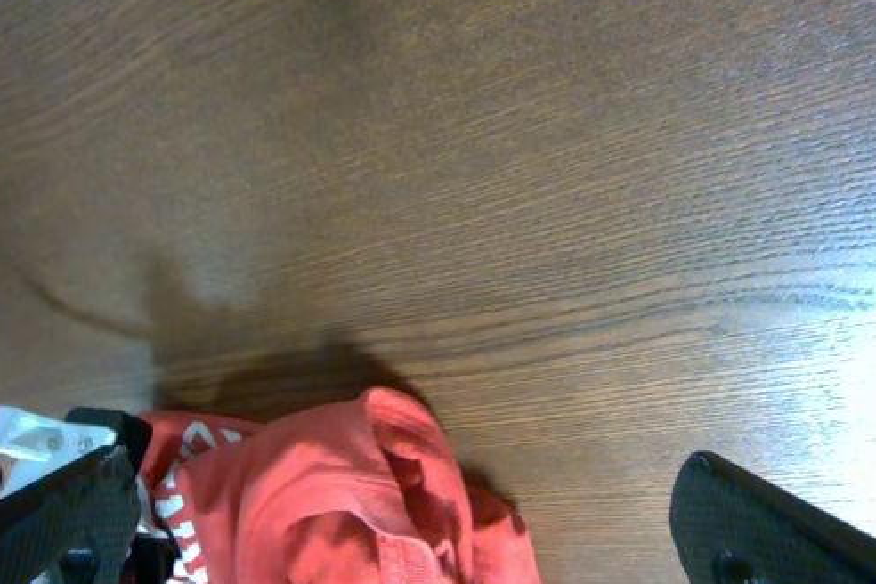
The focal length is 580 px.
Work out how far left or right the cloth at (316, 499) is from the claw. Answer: That's 37 millimeters to the left.
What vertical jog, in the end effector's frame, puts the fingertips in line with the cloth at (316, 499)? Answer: The gripper should go 115 millimeters down.
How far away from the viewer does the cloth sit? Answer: The depth is 238 millimeters.
